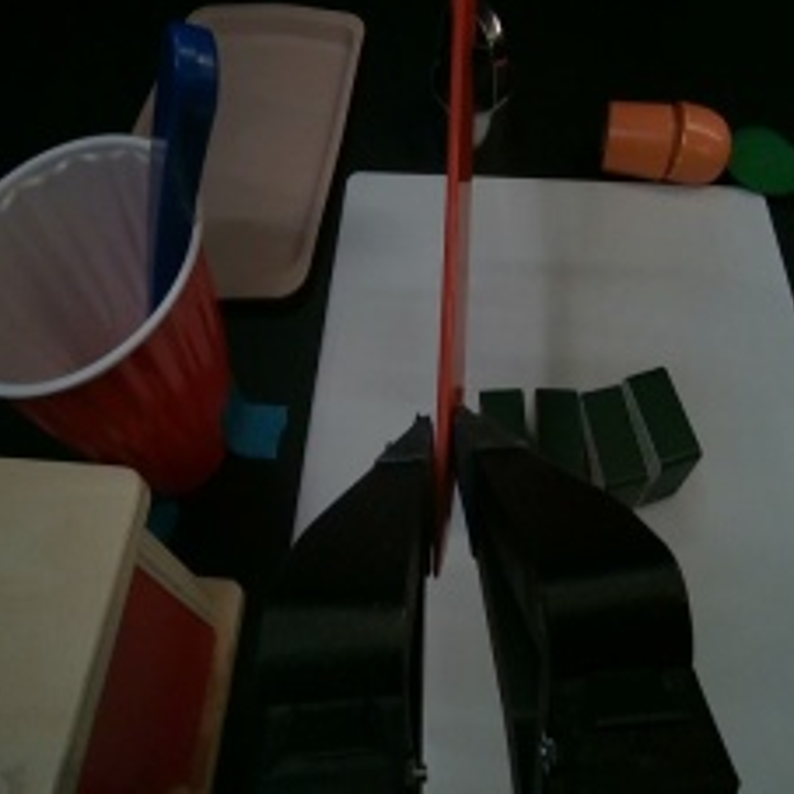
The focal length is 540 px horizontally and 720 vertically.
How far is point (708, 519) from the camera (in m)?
0.247
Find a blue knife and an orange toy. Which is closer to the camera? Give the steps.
Blue knife: at (183, 127), depth ≈ 17.3 cm
Orange toy: at (669, 141), depth ≈ 32.9 cm
Depths: 17.3 < 32.9
Closer to the camera: blue knife
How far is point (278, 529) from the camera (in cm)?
25.4
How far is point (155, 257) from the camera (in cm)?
20.4
